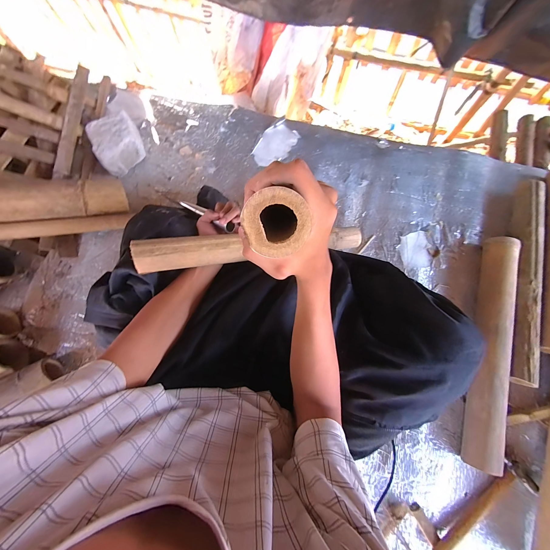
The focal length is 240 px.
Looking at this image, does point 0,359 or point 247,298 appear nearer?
point 247,298

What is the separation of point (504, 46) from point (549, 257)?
723 mm

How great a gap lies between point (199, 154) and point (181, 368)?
2.012 ft

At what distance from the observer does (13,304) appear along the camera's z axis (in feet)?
1.952

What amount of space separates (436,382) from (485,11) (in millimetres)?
1070

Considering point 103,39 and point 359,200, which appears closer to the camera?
point 359,200

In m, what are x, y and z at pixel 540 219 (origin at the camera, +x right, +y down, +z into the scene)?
(0.660, -0.137, 0.601)

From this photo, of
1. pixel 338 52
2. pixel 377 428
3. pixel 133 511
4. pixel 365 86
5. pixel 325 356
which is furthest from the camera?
pixel 365 86

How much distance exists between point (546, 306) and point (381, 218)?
1.365 ft

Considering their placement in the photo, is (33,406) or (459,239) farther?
(459,239)

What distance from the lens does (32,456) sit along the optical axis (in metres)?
0.203

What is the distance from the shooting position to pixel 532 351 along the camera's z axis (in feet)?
1.709

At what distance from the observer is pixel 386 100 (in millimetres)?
1247

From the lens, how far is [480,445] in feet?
1.655

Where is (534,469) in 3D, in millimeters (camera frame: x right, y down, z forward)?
(566, 424, 528)

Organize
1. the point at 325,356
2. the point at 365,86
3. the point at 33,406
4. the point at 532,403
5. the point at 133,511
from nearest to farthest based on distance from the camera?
the point at 133,511
the point at 33,406
the point at 325,356
the point at 532,403
the point at 365,86

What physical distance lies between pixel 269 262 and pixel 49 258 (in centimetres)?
70.5

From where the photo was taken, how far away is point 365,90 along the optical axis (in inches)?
48.68

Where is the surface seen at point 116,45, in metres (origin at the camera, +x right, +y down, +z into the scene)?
(-0.944, -1.369, 1.438)

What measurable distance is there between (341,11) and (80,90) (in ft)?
2.868

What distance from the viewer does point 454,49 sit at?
0.819m

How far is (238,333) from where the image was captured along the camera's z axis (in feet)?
1.481

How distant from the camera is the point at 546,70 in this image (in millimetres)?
784
